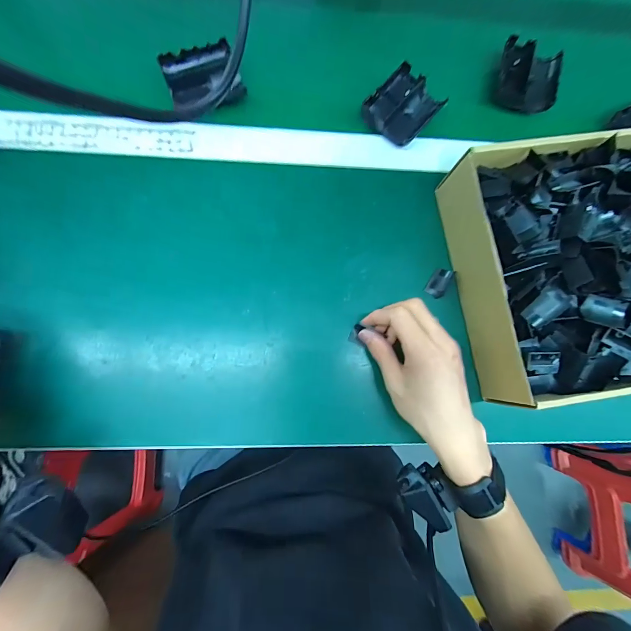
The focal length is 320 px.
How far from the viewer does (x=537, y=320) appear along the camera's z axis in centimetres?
28.1

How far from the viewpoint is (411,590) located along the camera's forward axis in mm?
233

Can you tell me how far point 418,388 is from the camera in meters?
0.28

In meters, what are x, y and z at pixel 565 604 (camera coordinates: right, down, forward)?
(0.227, 0.262, 0.293)

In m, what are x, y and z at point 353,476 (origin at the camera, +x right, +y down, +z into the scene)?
(0.048, 0.199, 0.401)

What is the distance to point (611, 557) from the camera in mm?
813

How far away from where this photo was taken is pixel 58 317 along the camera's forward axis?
33.5 cm

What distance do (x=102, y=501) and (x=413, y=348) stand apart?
1.06m

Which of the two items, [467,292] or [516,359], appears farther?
[467,292]

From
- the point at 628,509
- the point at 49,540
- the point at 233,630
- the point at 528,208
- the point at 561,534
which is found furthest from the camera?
the point at 628,509

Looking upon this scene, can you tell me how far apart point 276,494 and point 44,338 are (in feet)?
1.01

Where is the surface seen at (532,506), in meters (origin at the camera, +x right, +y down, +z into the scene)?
(0.715, 0.629, 1.065)

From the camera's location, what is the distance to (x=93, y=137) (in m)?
0.34

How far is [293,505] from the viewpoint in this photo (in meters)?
0.40

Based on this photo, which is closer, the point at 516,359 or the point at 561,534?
the point at 516,359

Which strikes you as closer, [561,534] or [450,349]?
[450,349]

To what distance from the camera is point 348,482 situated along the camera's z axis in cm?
39.9

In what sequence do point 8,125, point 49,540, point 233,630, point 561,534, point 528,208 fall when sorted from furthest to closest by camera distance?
point 561,534
point 8,125
point 528,208
point 49,540
point 233,630

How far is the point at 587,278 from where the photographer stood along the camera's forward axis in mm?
263

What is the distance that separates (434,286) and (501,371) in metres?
0.10

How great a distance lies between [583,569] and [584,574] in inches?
0.54

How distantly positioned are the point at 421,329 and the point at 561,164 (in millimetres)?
217
